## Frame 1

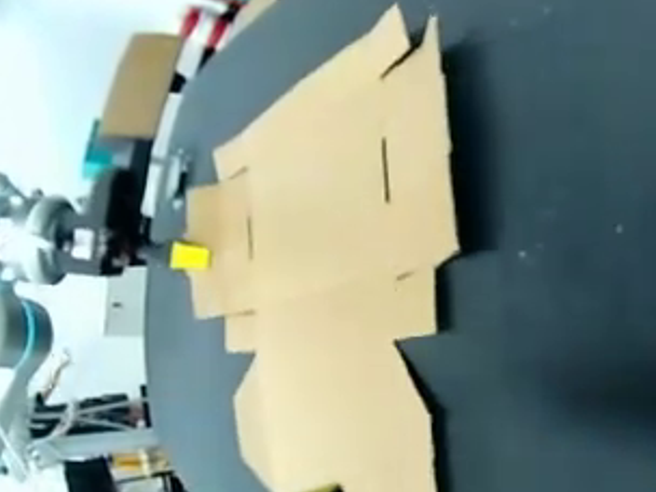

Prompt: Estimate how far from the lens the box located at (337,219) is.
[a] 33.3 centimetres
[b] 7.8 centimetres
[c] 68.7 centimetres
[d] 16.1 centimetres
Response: a

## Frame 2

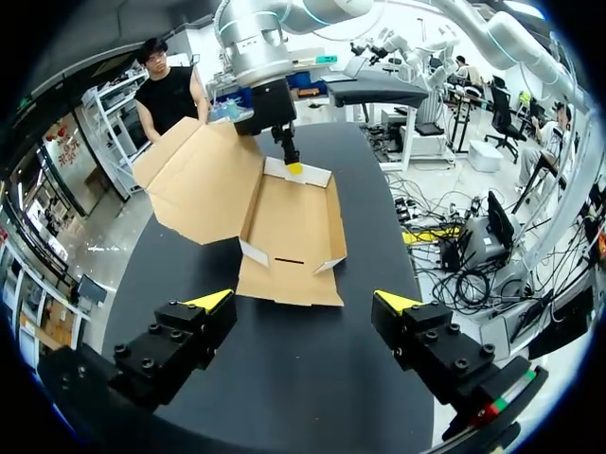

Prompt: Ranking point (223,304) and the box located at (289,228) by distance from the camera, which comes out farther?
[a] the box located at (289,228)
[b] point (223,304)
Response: a

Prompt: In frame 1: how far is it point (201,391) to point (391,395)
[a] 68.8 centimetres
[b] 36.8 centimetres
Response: b

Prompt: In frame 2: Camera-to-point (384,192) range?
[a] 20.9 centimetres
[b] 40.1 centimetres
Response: b

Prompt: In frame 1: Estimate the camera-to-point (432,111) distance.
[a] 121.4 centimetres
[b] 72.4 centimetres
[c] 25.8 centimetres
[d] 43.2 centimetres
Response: c

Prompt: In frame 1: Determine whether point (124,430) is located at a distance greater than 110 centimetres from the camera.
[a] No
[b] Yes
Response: b

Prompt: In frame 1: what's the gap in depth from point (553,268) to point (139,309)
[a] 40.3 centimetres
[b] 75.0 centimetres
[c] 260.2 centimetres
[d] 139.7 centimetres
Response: c

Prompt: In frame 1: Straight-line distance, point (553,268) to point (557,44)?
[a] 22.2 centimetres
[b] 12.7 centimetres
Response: b

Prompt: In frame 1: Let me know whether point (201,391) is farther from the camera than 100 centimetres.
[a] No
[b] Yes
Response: a

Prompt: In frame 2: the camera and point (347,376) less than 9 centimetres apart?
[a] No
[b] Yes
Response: a

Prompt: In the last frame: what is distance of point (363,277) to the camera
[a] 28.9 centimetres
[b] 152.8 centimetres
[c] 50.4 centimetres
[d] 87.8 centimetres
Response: a

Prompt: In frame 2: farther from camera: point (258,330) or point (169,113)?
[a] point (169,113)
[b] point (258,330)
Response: a

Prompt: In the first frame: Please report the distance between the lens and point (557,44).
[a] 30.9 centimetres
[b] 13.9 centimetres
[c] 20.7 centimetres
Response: c

